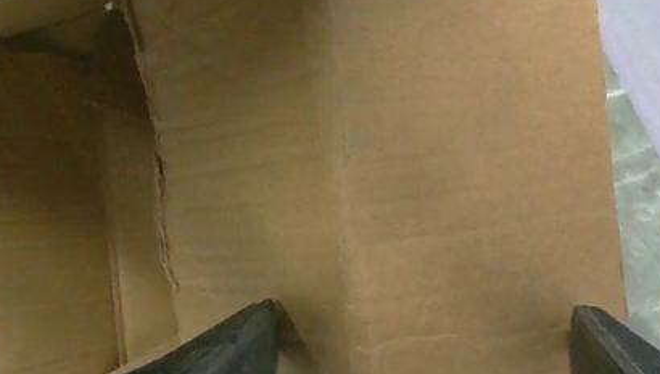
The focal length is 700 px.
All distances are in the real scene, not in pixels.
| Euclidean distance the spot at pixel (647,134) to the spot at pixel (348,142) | 17 in. |
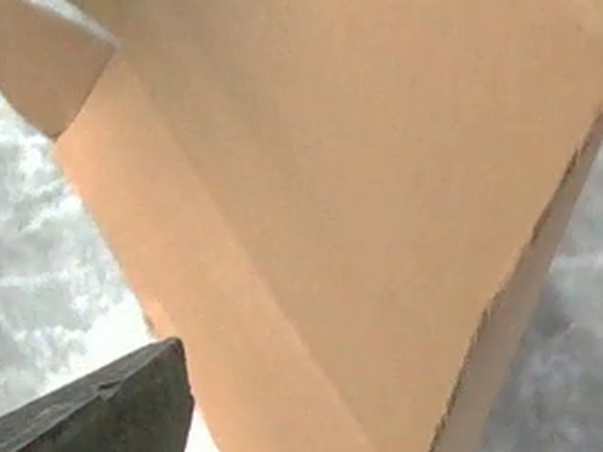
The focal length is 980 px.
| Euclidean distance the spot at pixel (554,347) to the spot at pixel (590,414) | 1 in. |
